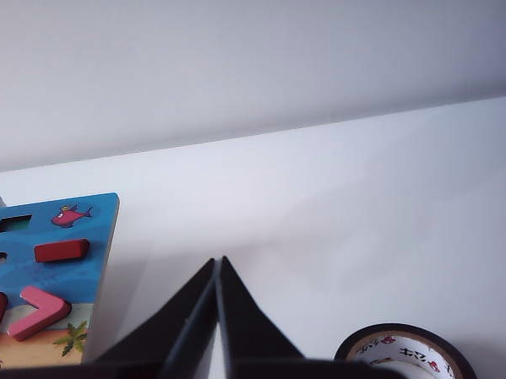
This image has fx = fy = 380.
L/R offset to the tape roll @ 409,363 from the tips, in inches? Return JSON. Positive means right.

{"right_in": 4}

